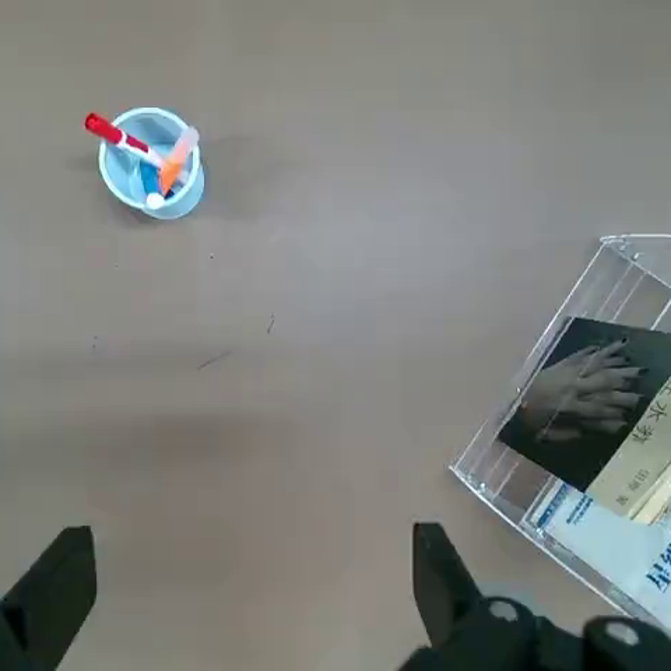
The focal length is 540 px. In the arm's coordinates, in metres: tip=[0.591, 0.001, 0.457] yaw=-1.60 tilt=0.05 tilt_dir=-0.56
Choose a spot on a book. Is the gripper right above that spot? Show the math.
Book: pixel (624, 406)
Spot straight below the gripper: (271, 358)
Offset right in the image: about 0.314 m
Offset up in the image: about -0.033 m
Image right, in the arm's axes = (cos(yaw), sin(yaw)) = (cos(-1.60), sin(-1.60)) = (-0.029, -1.000)
Image up, in the arm's axes = (-sin(yaw), cos(yaw)) = (1.000, -0.029)
Move = offset right * image right + offset up * image up = 0.314 * (-0.029, -1.000) + (-0.033) * (1.000, -0.029) = (-0.042, -0.313) m
Target = tip + move = (0.591, 0.001) + (-0.042, -0.313) = (0.549, -0.312) m
Distance to move = sqrt((-0.042)^2 + (-0.313)^2) = 0.316 m
Lined up (within 0.02 m)? 0.316 >= 0.02, so no
